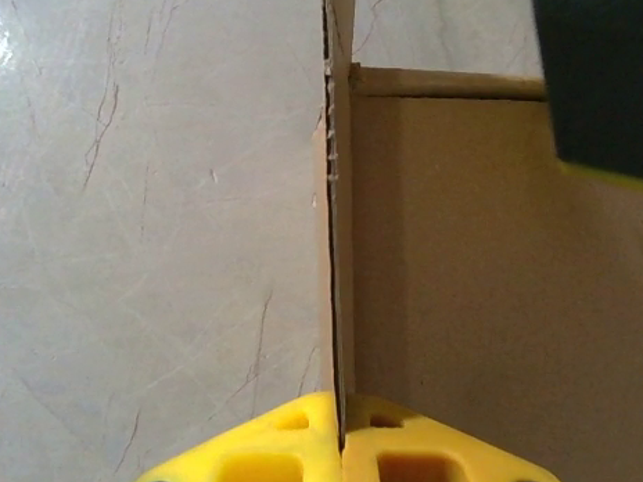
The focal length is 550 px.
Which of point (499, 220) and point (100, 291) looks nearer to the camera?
point (499, 220)

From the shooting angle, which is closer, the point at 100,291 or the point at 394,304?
the point at 394,304

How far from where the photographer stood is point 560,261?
0.136m

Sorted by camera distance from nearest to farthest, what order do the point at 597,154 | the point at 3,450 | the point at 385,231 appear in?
the point at 597,154
the point at 385,231
the point at 3,450

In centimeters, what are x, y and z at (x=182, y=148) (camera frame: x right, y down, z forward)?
(-4.2, -2.8, 16.5)

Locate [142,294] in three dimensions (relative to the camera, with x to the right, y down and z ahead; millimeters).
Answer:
(-53, 16, 163)

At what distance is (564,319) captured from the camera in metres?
0.135

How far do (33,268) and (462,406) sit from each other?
0.124 meters

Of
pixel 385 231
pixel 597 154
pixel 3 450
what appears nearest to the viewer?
pixel 597 154

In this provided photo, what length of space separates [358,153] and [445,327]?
0.046 metres

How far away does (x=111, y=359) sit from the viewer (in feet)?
0.530

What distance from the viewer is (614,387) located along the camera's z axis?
138 millimetres

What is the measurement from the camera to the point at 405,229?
12.7 centimetres

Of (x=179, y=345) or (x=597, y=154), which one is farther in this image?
(x=179, y=345)

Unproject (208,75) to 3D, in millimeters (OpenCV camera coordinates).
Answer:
(-35, -51, 167)

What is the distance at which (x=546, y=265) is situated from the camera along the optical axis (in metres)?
0.135

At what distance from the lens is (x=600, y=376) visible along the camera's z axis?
0.449 ft

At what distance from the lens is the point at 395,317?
12.6cm

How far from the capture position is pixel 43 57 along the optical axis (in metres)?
0.159

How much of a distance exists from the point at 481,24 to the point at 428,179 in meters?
0.084

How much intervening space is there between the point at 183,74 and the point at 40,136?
1.78 inches

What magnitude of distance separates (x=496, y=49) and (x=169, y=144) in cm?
11.3

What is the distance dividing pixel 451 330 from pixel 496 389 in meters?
0.019
